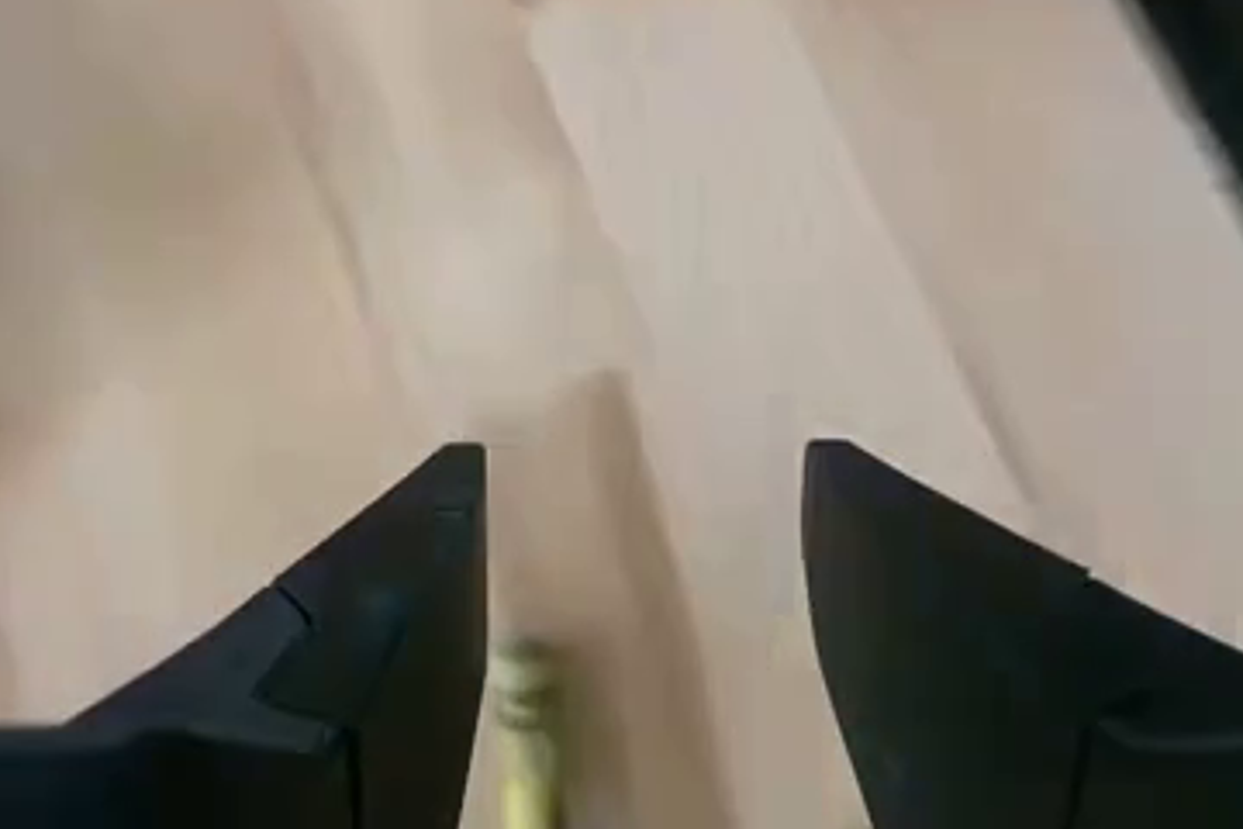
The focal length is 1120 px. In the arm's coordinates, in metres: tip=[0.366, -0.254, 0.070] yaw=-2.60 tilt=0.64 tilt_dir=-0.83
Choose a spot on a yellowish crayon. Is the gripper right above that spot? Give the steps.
Yellowish crayon: at (519, 765)
Going straight down, the gripper lands at: (684, 550)
Gap right in the image: about -0.028 m
Gap up in the image: about -0.032 m
Image right, in the arm's axes = (cos(yaw), sin(yaw)) = (cos(-2.60), sin(-2.60)) = (-0.857, -0.516)
Image up, in the arm's axes = (-sin(yaw), cos(yaw)) = (0.516, -0.857)
Move = gap right * image right + gap up * image up = -0.028 * (-0.857, -0.516) + (-0.032) * (0.516, -0.857) = (0.007, 0.042) m
New position = tip + move = (0.366, -0.254) + (0.007, 0.042) = (0.373, -0.212) m
Length of the move = sqrt(0.007^2 + 0.042^2) = 0.043 m
Lined up (within 0.02 m)? 0.043 >= 0.02, so no
